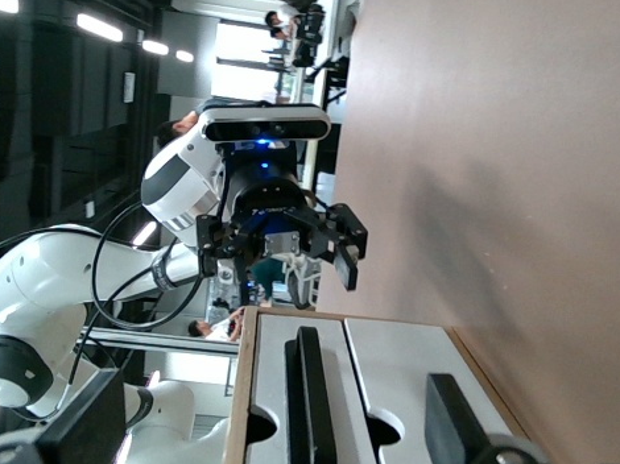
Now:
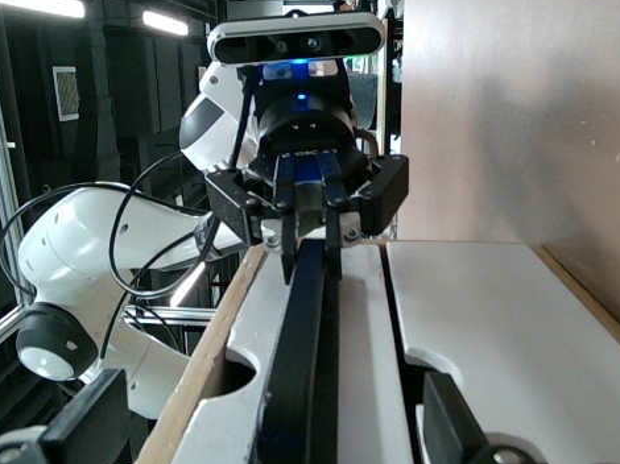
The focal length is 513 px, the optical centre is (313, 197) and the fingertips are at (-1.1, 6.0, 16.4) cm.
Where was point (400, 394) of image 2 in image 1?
[369, 443]
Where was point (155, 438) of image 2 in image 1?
out of view
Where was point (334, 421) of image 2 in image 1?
[336, 459]
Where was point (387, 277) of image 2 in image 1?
[349, 351]
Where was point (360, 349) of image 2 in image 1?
[341, 409]
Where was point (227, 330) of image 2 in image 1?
[248, 389]
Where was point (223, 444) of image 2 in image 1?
out of view
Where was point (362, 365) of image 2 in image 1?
[344, 421]
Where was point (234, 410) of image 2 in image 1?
[271, 451]
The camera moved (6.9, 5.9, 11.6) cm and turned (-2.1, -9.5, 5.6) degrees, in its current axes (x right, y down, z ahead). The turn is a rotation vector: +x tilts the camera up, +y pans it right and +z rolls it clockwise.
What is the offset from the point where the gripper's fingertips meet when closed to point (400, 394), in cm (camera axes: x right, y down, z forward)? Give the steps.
Same point in image 1: (369, 443)
Lens distortion: small
Without the rotation = (369, 443) rotated by (2.1, 9.5, -5.6) degrees = (479, 418)
Shift in x = 479 - 400 = 79 px
Pixels from centre = 479 - 313 = 166 px
Depth = (focal length · move right - pixels from centre · move ahead) / shift = (513 · 6.9 - 166 · 11.6) / 79 = (3539.7 - 1925.6) / 79 = 1614.1 / 79 = 20.4 cm
Right of the camera = (x - centre x) · depth / focal length = (400 - 313) · 20.4 / 513 = 3.5 cm
Down from the camera = (y - centre y) · depth / focal length = (394 - 197) · 20.4 / 513 = 7.8 cm
From the fingertips = (right, down, depth) - fingertips = (3.5, 7.8, 20.4) - (-1.1, 6.0, 16.4) = (4.6, 1.8, 4.0) cm
Between the fingers? no
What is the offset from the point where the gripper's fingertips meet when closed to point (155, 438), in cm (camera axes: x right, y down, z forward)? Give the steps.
Same point in image 1: out of view, so can't triangulate
Estimated depth ≈ 17.7 cm
Right of the camera = (x - centre x) · depth / focal length = (155 - 313) · 17.7 / 513 = -5.5 cm
Down from the camera = (y - centre y) · depth / focal length = (438 - 197) · 17.7 / 513 = 8.3 cm
From the fingertips = (right, down, depth) - fingertips = (-5.5, 8.3, 17.7) - (-1.1, 6.0, 16.4) = (-4.4, 2.3, 1.3) cm
Between the fingers? no
